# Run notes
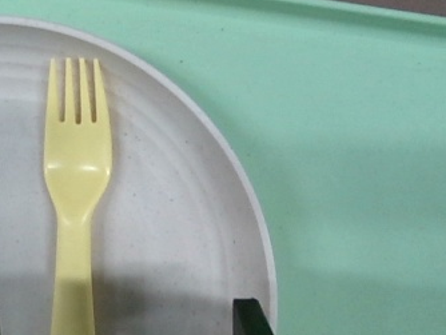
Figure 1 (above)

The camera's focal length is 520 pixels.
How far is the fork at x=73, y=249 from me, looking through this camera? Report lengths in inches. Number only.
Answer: 7.4
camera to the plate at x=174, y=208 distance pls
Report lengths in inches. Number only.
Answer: 7.9
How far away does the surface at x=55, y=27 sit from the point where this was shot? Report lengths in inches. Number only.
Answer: 6.6
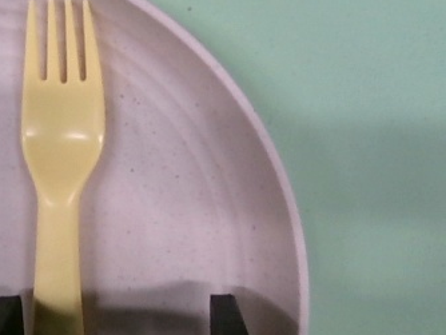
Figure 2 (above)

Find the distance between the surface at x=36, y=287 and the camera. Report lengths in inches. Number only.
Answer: 5.9
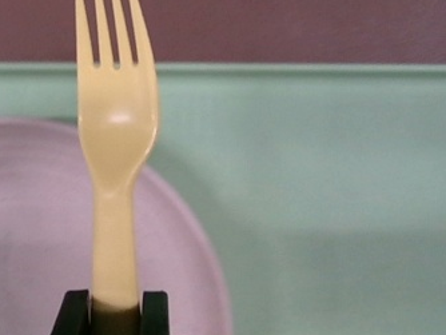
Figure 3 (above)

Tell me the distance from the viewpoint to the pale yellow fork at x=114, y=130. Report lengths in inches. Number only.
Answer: 6.1
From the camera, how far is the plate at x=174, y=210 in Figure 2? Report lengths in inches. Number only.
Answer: 6.5
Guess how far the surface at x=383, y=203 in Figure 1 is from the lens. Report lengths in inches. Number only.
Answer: 8.6
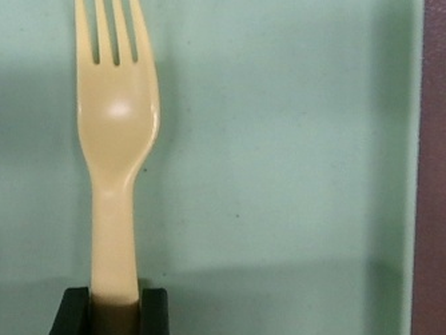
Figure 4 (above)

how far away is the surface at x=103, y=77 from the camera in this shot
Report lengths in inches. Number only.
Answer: 5.7
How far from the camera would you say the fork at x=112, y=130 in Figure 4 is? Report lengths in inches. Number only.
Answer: 5.8
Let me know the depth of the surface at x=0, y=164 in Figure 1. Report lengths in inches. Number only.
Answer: 7.4
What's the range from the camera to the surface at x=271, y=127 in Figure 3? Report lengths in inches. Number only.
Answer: 10.0
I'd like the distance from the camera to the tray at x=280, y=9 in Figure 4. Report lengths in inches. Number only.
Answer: 6.0
